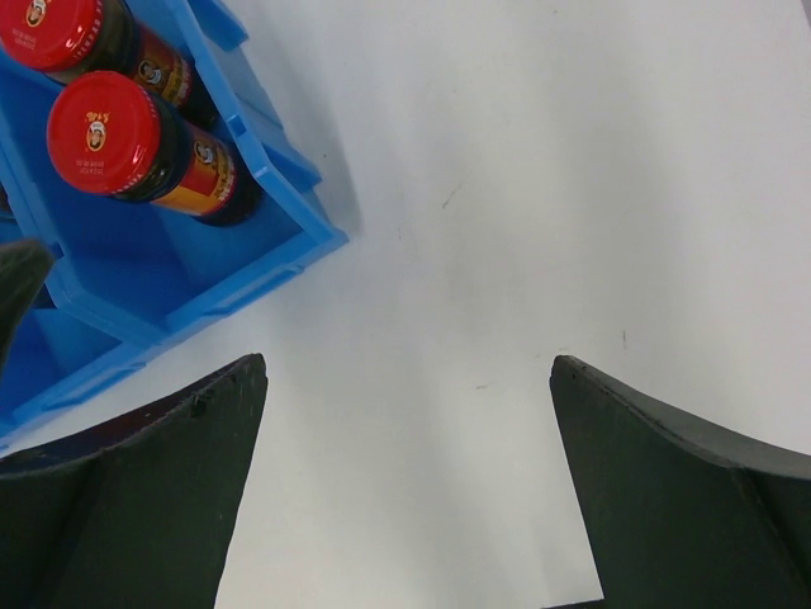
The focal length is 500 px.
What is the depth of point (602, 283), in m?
0.34
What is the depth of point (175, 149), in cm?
27.9
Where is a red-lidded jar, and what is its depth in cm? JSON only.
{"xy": [119, 145], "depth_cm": 25.9}
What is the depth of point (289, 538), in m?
0.39
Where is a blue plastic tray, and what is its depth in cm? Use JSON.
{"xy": [142, 275], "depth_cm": 35.0}
